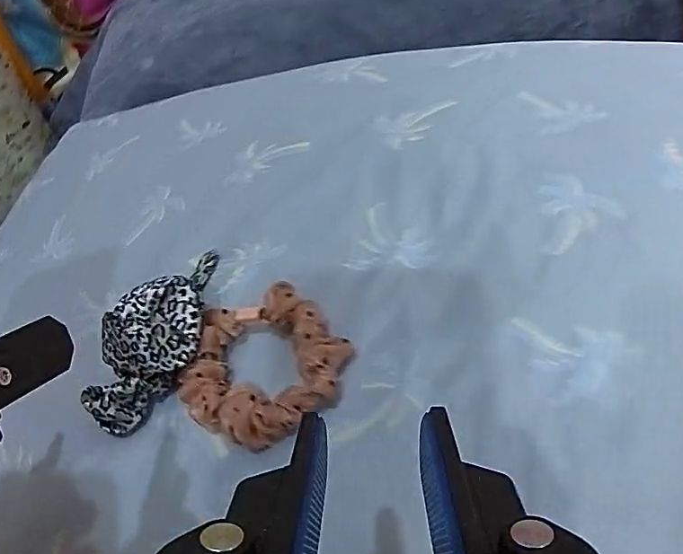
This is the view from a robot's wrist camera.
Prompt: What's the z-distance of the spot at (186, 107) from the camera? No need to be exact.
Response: ~43 cm

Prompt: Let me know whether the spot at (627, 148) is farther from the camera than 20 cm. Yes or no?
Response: yes

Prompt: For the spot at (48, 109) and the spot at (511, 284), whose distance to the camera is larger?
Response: the spot at (48, 109)

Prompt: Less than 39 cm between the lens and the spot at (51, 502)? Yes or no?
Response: yes

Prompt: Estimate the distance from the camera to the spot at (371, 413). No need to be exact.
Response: ~21 cm

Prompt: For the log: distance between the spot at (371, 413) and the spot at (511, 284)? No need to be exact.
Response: ~8 cm

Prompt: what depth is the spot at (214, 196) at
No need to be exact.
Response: ~33 cm

